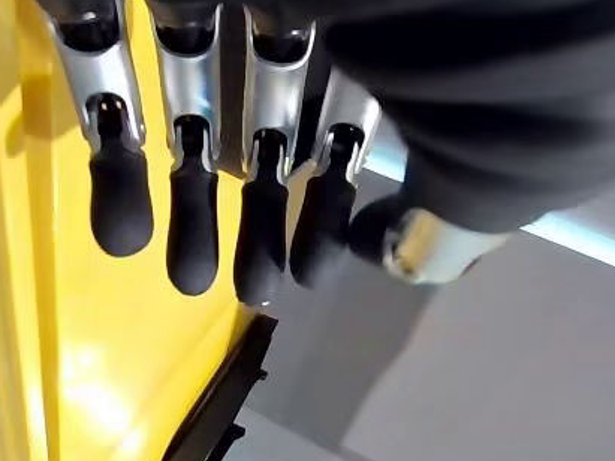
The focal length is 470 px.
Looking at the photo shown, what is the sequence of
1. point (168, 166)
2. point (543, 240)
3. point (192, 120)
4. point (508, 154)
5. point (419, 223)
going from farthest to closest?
1. point (543, 240)
2. point (168, 166)
3. point (192, 120)
4. point (419, 223)
5. point (508, 154)

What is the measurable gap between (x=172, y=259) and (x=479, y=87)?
8.5 centimetres

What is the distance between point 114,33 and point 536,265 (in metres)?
0.91

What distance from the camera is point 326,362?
1082mm

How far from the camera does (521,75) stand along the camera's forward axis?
2.29 inches

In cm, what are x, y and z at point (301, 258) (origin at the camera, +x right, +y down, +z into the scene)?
(-0.2, 0.7, 12.3)

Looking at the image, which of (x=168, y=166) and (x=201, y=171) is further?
(x=168, y=166)

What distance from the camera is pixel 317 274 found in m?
0.12

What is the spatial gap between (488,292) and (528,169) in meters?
0.91

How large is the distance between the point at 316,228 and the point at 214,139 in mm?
36

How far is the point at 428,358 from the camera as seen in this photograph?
3.333 feet

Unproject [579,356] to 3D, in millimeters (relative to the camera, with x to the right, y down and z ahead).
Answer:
(509, 242, 947)

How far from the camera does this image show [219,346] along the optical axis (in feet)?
1.63

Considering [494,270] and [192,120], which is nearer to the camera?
[192,120]

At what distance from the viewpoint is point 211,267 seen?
0.12 meters

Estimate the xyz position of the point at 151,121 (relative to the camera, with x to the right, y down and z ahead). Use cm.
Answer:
(-6.9, -4.8, 20.4)

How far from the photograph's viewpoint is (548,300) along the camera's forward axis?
2.979 feet

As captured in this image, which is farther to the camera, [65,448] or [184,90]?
[65,448]

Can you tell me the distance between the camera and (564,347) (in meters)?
0.94

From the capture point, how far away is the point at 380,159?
81.2cm

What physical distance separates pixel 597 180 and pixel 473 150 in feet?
0.06

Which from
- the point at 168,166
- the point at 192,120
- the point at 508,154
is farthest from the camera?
the point at 168,166

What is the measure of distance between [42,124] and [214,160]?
66 mm
